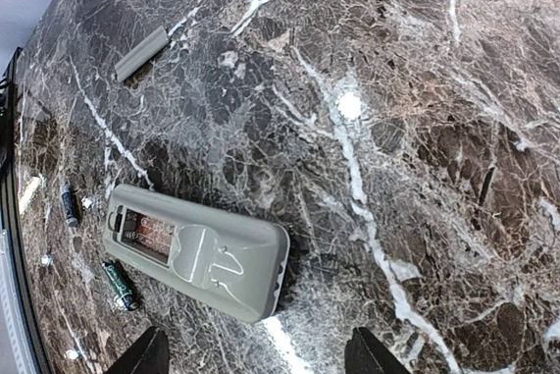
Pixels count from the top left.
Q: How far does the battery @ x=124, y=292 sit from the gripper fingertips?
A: 146 millimetres
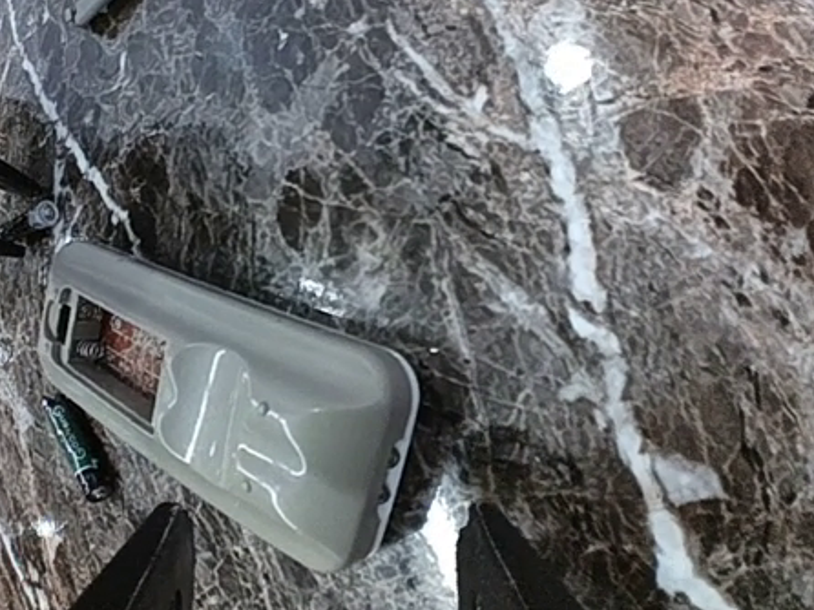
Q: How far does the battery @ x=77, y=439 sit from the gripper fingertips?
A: 129 millimetres
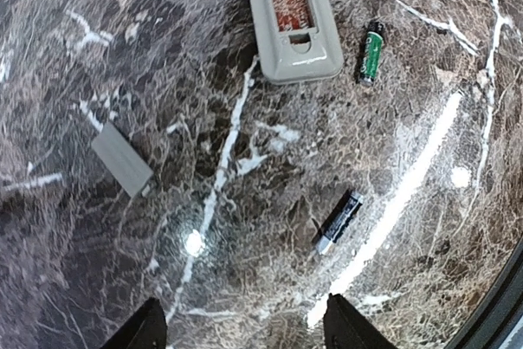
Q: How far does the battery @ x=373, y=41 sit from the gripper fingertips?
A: 164 millimetres
